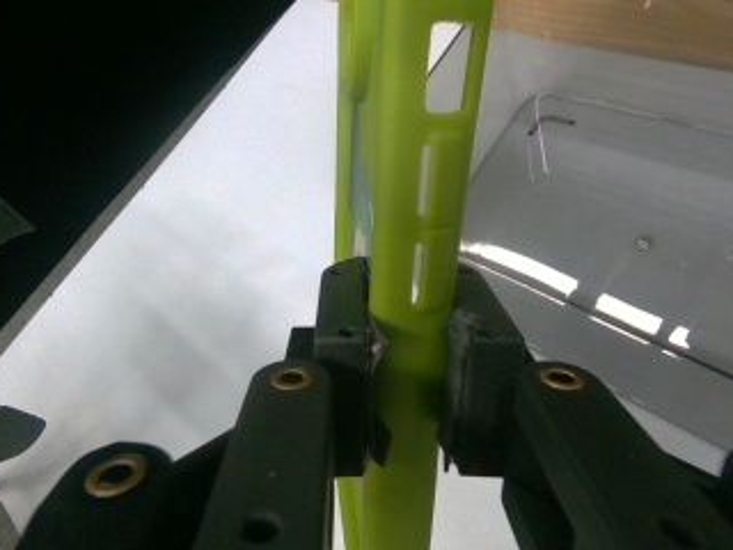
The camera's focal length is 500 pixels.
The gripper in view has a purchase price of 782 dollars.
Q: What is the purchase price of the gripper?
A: The gripper's purchase price is 782 dollars.
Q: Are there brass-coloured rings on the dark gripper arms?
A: Yes, the gripper arms have brass-coloured rings on them.
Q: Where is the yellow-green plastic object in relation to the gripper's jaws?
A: Between the two jaws
Q: Could you tell me how far apart pixel (74, 79) and the spot at (413, 207) really are?
A: Estimated: 93.1 cm.
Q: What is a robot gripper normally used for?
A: Grasping and holding objects
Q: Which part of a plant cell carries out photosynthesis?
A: The chloroplast
Q: From where this photo was taken, how far away is pixel (285, 88)?
A: I'd say 44.4 cm.
Q: From this vantage point, how far off is the spot at (413, 207)?
A: 7.8 cm or so.
